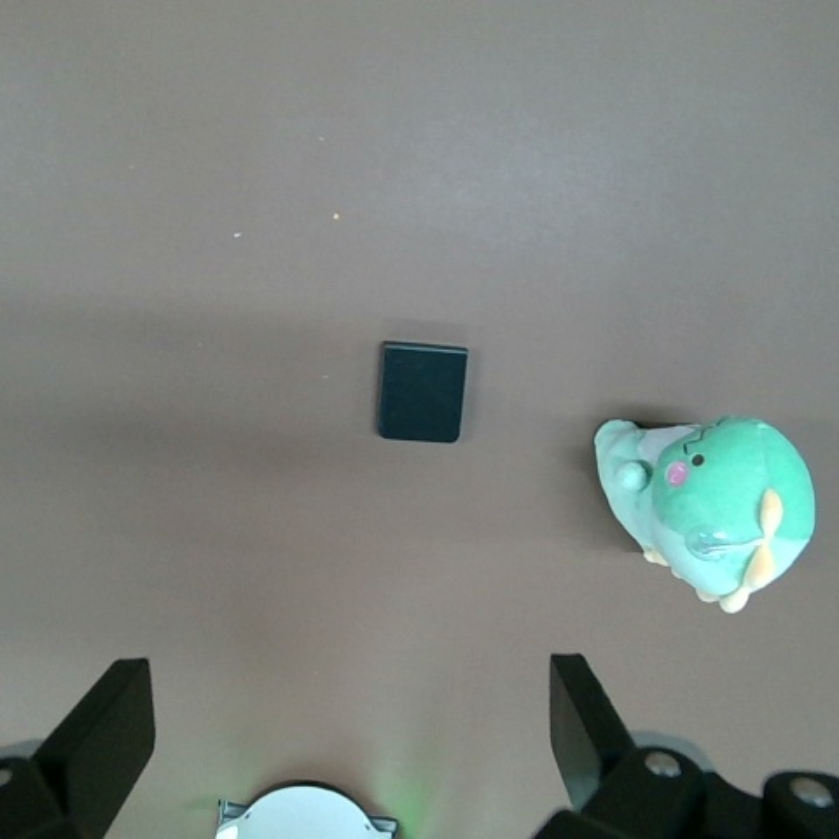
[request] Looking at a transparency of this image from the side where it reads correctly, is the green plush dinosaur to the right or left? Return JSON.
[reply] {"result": "right"}
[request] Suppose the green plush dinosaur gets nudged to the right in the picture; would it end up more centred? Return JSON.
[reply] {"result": "no"}
